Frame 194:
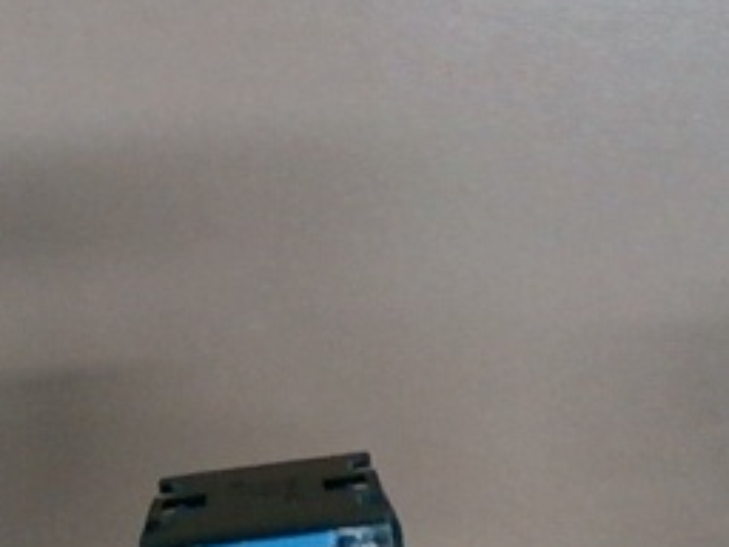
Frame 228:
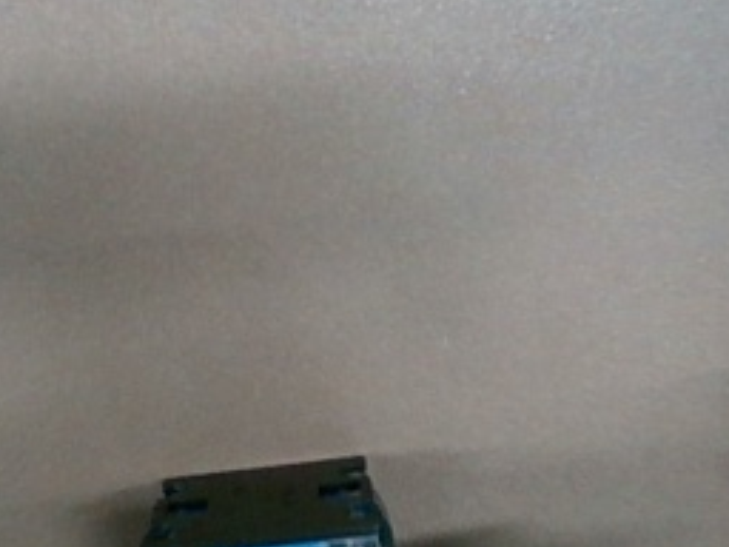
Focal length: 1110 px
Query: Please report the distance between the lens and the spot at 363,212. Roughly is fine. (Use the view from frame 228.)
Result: 166 mm.
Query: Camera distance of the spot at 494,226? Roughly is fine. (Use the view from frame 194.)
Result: 294 mm.
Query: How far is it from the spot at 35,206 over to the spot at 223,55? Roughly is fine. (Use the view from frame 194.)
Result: 64 mm.
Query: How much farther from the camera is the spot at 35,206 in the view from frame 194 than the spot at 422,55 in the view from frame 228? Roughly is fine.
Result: 128 mm.
